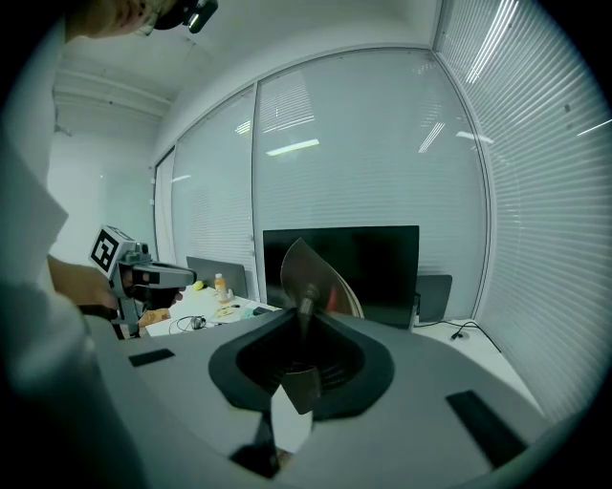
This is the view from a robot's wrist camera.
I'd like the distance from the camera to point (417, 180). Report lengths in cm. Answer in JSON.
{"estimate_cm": 51.6}
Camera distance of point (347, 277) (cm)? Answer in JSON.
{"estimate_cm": 49.6}
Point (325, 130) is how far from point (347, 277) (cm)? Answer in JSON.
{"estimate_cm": 71.2}
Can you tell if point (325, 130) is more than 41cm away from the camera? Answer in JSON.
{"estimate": true}
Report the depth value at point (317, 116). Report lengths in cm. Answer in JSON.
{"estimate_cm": 63.3}
